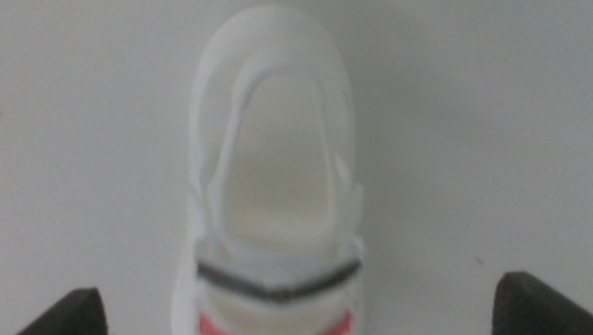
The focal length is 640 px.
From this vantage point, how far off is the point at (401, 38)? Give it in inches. 7.7 in
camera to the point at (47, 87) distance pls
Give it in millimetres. 187 mm
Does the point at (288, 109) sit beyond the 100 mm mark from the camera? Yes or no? Yes
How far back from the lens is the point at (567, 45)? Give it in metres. 0.202 m
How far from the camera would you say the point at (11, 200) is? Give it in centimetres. 18.9 cm
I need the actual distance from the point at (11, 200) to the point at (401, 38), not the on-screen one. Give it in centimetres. 12.7 cm
